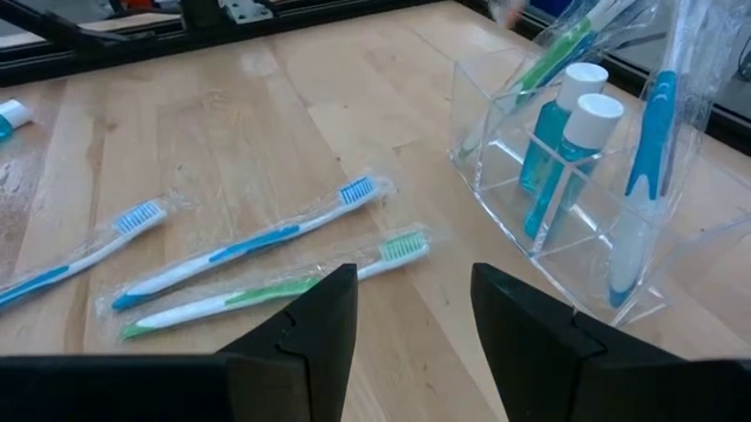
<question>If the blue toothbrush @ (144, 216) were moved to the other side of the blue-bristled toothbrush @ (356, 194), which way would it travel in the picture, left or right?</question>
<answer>Right</answer>
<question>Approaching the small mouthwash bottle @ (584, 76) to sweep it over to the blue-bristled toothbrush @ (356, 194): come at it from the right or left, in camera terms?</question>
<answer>Right</answer>
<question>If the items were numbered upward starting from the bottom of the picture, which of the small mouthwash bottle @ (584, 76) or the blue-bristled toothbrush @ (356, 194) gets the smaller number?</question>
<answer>The blue-bristled toothbrush</answer>
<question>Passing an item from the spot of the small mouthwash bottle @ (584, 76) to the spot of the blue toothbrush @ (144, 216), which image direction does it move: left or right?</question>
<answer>Left</answer>
